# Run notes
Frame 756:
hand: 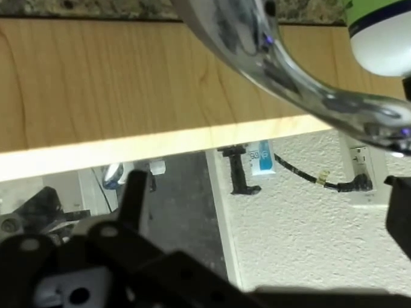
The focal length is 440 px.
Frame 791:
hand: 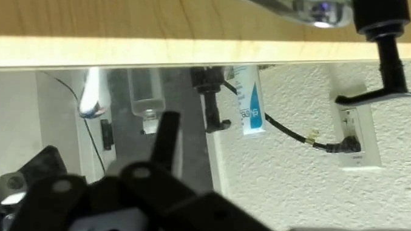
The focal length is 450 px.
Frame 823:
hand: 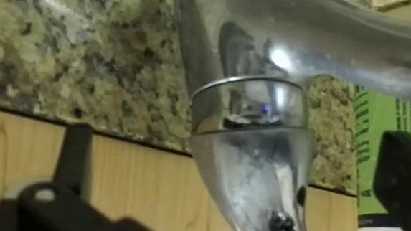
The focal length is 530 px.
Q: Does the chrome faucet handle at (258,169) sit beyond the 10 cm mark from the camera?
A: yes
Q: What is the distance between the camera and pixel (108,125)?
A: 21.9 cm
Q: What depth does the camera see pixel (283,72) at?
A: 18.2 cm
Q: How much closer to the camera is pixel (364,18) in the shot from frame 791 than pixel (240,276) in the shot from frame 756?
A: 76.0 cm
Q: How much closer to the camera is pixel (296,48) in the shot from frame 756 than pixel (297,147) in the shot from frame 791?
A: 50.6 cm
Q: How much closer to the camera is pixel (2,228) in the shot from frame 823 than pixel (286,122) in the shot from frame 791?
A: 67.9 cm
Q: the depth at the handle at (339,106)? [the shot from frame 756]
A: 14.8 cm
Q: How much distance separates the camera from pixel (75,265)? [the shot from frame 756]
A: 11.0 cm
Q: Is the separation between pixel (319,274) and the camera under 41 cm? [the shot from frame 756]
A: no
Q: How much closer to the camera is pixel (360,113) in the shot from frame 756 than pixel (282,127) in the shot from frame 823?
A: 3.9 cm
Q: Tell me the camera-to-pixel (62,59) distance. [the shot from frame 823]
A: 20.8 cm
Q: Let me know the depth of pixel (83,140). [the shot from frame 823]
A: 14.0 cm
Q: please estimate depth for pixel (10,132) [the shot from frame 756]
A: 17.3 cm
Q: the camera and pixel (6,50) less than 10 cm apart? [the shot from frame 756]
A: no
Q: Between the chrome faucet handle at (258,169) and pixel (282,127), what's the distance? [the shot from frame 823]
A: 1.7 cm
